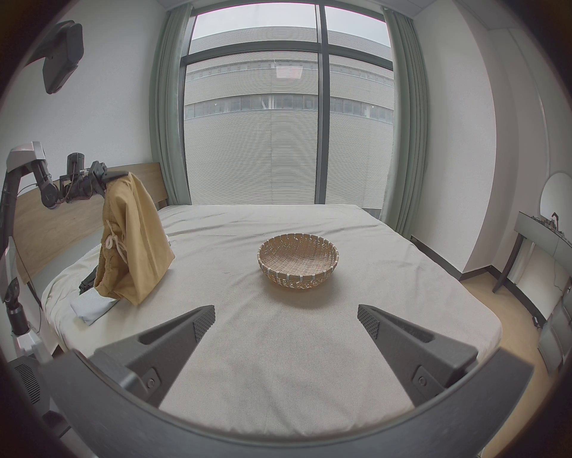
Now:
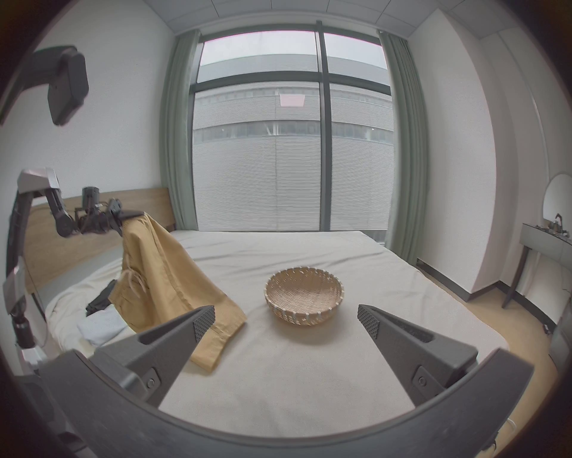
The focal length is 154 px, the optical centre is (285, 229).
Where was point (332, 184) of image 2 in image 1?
[329, 160]
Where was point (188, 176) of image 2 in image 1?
[180, 150]
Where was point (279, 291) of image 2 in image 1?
[273, 257]
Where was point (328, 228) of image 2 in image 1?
[323, 202]
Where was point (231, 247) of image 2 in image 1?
[224, 220]
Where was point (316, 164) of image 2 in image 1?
[313, 139]
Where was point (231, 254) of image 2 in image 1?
[224, 226]
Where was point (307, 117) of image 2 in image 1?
[304, 91]
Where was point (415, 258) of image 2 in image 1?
[409, 235]
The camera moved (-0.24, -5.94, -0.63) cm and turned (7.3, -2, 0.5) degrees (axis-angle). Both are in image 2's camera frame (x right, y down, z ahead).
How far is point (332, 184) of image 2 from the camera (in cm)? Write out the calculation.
In image 1: (329, 160)
Lens distortion: small
With the camera's turn undone = (329, 160) rotated by (-7.3, 2, -0.5) degrees = (332, 181)
Disparity in y = 181 − 184 = -3 px, too small to triangulate
Estimated depth ≈ 142.1 cm
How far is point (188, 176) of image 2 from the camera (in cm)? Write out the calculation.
In image 1: (180, 150)
Lens distortion: too large to triangulate
Estimated depth ≈ 135.0 cm
